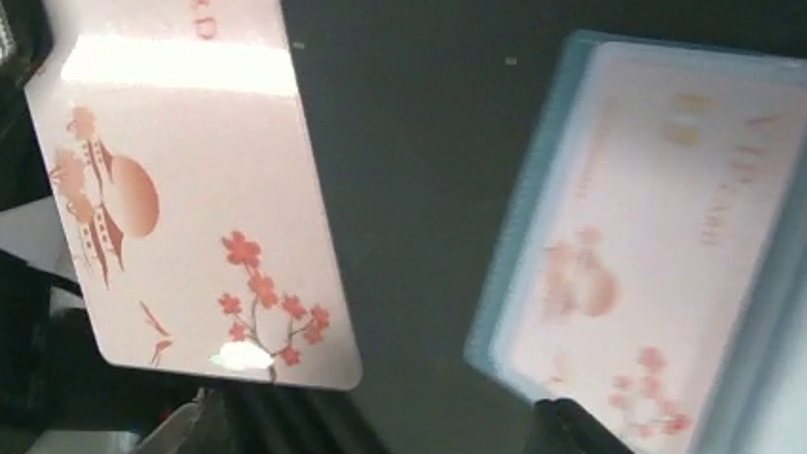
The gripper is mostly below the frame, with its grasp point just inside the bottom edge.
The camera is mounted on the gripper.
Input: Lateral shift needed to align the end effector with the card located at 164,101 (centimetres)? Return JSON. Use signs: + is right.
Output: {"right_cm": -3.0}
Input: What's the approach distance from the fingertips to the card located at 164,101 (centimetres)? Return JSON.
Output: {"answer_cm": 2.4}
